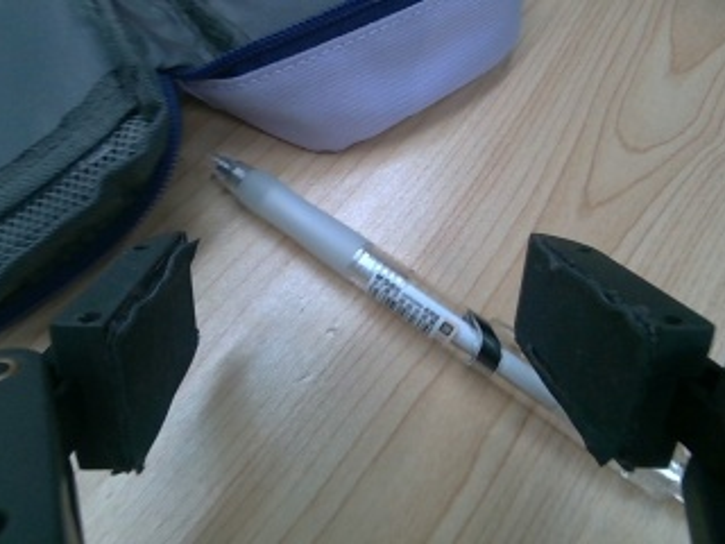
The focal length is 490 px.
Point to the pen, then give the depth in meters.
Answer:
(379,282), 0.124 meters

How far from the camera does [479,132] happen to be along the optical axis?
0.522 ft

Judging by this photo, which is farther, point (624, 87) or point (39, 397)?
point (624, 87)

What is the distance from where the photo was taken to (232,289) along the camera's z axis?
13.0 centimetres

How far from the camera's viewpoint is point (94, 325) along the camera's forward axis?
2.58 inches

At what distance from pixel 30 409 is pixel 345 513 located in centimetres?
7.3

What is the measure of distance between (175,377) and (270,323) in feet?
0.128

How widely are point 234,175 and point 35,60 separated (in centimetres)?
5.9

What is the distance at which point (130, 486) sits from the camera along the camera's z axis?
108 millimetres

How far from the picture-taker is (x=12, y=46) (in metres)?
0.124

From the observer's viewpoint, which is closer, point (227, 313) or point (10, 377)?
point (10, 377)

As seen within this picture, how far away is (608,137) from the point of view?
16.2cm

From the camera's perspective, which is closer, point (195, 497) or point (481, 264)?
point (195, 497)

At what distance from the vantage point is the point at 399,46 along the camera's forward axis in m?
0.136

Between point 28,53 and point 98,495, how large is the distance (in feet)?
0.371

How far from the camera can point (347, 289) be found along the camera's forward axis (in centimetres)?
13.2

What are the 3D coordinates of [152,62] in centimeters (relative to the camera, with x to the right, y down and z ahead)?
(-5.4, -5.4, 12.3)

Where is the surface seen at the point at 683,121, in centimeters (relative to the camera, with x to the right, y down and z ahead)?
(10.4, -4.9, 16.7)
